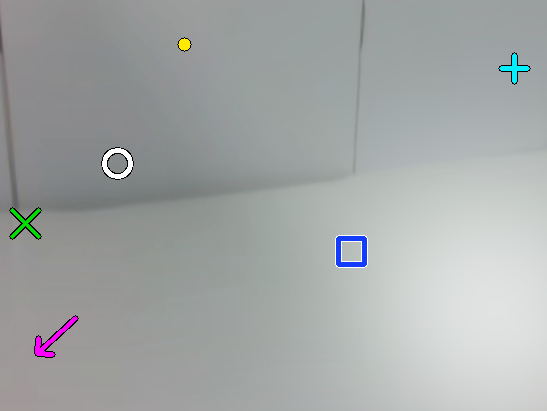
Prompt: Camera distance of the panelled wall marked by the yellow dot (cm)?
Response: Around 83.6 cm

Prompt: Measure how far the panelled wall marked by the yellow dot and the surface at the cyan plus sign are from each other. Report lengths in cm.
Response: Around 45.3 cm

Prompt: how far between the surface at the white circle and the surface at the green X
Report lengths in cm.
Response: Around 11.3 cm

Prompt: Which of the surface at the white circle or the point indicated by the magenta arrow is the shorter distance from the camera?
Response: The point indicated by the magenta arrow

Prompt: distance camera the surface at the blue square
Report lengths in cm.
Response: Around 74.1 cm

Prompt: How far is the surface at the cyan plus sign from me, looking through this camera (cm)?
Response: Around 104.6 cm

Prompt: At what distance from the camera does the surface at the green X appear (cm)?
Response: Around 78.5 cm

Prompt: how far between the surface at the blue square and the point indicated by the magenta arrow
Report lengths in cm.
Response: Around 30.4 cm

